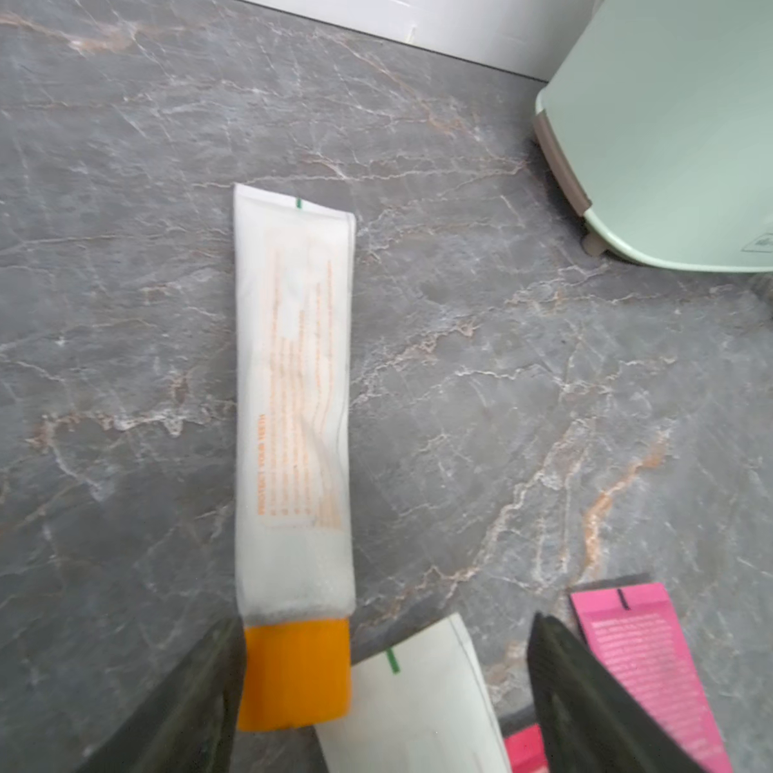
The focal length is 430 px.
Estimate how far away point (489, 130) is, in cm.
27.5
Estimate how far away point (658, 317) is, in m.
0.259
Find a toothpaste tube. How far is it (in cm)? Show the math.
Location: (292, 400)
Edges: (294, 199), (294, 727)
Size in pixels = 727 − 199 = 528 px
True size ≈ 16.1 cm
Distance = focal length × true size / size in pixels = 430 × 16.1 / 528 = 13.1 cm
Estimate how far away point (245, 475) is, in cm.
12.0
